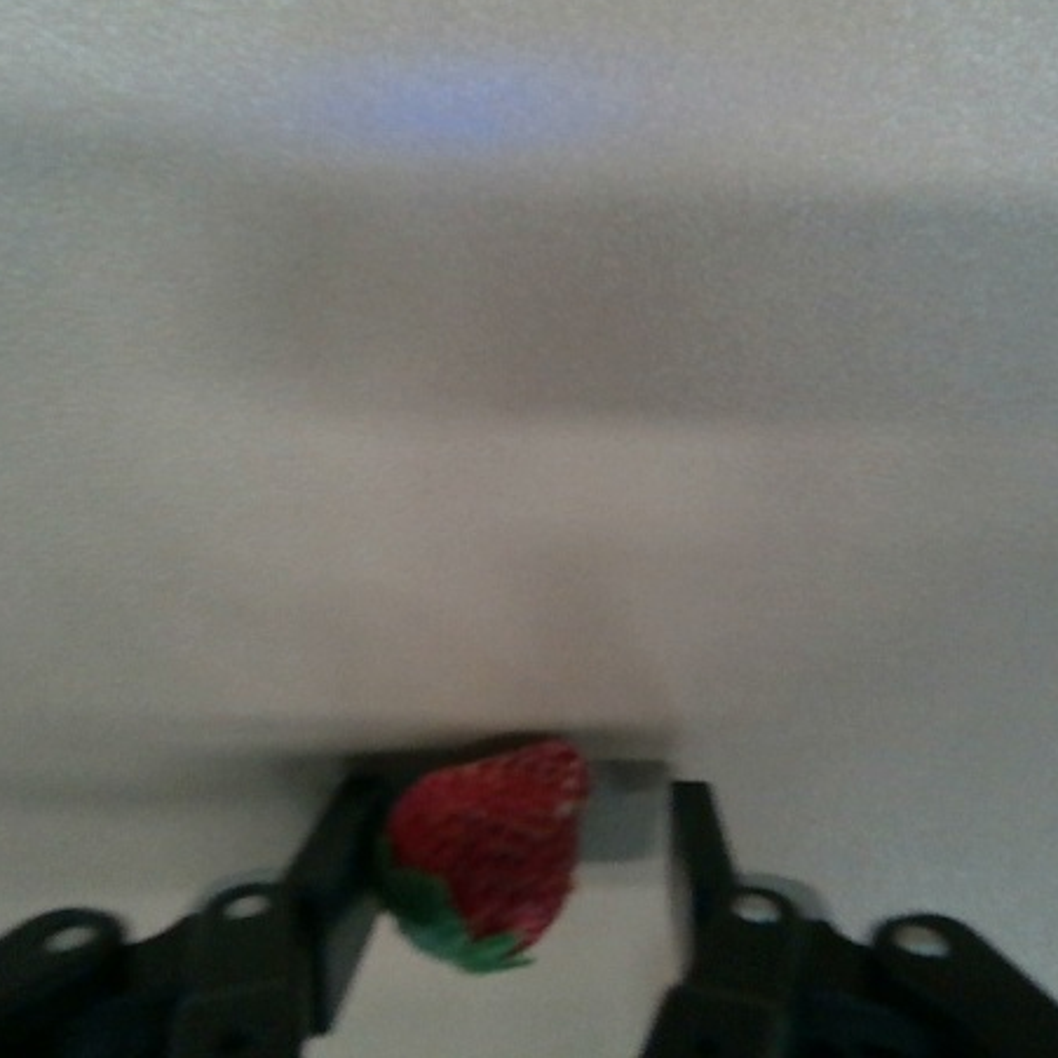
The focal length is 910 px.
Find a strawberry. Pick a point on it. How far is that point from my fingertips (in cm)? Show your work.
Where the fingertips would meet: at (534, 829), depth ≈ 16.4 cm
Strawberry: at (477, 859), depth ≈ 13.3 cm
Ahead = object depth − fingertip depth = 13.3 − 16.4 = -3.1 cm
Right of the fingertips ≈ -0.6 cm
Down from the fingertips ≈ -0.7 cm
Total distance = √(ahead² + right² + down²) = √((-3.1)² + (-0.6)² + (-0.7)²) = 3.2 cm
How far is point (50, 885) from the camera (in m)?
0.153
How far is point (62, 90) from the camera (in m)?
0.110
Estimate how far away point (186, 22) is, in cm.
10.8
